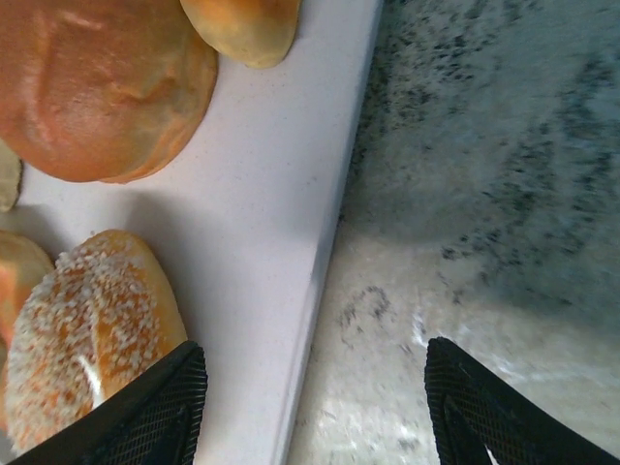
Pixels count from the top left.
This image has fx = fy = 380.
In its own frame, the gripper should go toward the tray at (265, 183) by 18 mm left and 25 mm up.
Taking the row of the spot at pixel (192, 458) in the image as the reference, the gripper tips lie above it.
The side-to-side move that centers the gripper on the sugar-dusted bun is 76 mm left.
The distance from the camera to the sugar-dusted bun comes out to 123 mm.
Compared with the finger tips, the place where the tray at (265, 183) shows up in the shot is higher.
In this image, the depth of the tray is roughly 135 mm.
